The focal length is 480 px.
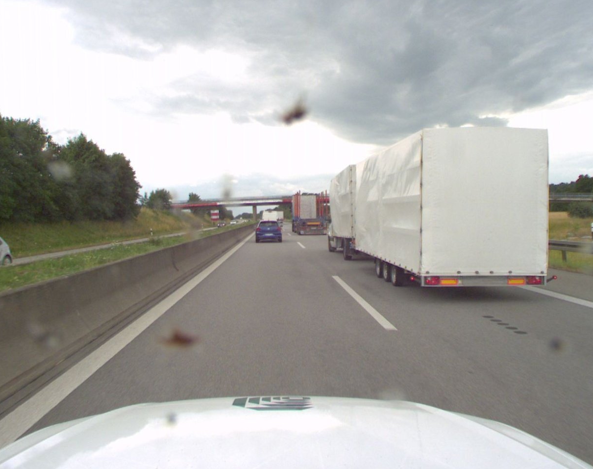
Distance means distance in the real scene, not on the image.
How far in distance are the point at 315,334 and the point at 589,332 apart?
3.49 m

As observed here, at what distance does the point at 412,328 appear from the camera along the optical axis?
6.59 meters

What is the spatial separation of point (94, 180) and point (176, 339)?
55.4 meters

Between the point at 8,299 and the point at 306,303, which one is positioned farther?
the point at 306,303

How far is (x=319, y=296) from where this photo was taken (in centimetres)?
933

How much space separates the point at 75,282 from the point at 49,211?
44.4m

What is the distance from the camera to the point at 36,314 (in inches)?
197

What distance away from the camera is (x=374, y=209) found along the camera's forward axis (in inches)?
471

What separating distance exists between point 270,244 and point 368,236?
52.6 ft

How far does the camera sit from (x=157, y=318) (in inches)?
291

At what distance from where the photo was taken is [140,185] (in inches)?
2916

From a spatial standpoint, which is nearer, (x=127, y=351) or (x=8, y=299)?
(x=8, y=299)

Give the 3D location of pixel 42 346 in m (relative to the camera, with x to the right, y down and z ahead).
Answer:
(-2.71, 1.17, 4.91)

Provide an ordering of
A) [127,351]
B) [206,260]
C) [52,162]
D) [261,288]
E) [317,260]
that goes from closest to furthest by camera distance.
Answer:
[127,351] < [261,288] < [206,260] < [317,260] < [52,162]

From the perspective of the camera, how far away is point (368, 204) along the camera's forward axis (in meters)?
12.3

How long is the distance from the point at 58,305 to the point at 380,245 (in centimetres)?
758

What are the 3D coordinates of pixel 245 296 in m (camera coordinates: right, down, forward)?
(-1.05, 1.19, 9.36)

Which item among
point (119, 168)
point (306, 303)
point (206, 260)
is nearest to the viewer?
point (306, 303)

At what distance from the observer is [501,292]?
752cm

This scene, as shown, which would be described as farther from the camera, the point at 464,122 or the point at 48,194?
the point at 48,194

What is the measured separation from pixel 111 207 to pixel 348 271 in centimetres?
5379

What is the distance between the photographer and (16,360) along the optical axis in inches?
173

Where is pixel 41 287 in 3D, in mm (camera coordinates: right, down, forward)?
(-2901, 586, 5222)
